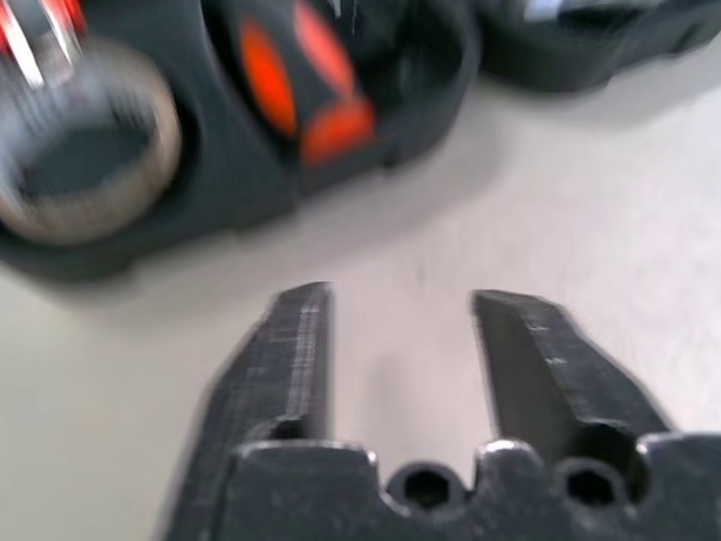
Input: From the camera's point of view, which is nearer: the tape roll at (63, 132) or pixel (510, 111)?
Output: the tape roll at (63, 132)
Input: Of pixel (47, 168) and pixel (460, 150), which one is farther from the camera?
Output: pixel (460, 150)
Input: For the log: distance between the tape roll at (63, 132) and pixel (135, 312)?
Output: 0.050 meters
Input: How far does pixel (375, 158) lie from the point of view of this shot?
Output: 0.150 meters
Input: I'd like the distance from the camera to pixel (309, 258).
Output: 0.154 meters
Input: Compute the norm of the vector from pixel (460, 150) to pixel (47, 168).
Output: 0.116 meters
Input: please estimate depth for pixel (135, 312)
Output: 0.146 meters
